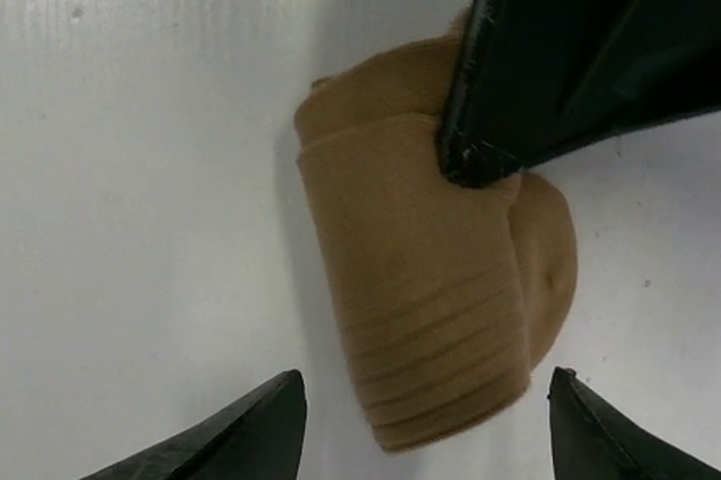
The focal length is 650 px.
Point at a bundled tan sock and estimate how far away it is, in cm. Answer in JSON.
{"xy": [454, 281], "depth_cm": 15.3}
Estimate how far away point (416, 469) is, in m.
0.216
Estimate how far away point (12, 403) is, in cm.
17.1
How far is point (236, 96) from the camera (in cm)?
17.0
